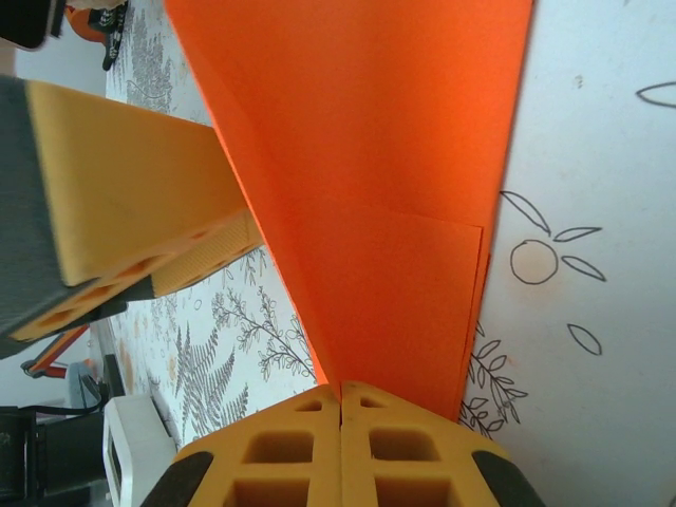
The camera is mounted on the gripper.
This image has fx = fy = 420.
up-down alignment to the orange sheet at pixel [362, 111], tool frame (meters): up by 0.06
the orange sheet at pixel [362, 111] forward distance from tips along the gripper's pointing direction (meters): 0.03
